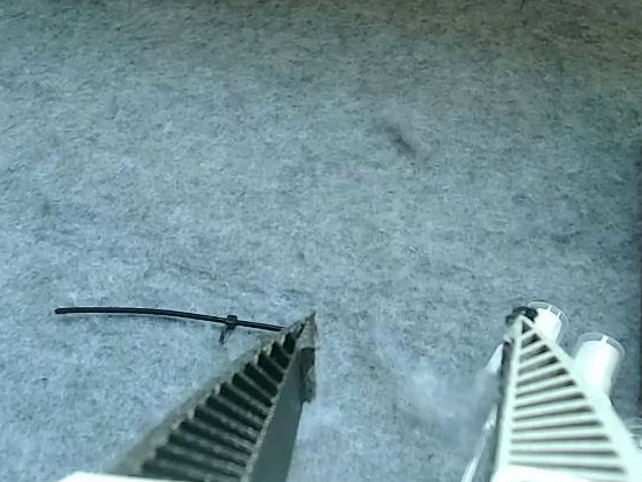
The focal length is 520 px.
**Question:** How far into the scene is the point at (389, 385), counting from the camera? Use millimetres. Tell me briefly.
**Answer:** 207 millimeters, roughly.

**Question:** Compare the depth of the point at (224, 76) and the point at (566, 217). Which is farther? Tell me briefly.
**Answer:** It's the point at (224, 76).

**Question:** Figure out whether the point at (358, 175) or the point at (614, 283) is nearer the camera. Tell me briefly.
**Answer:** The nearer one is the point at (614, 283).

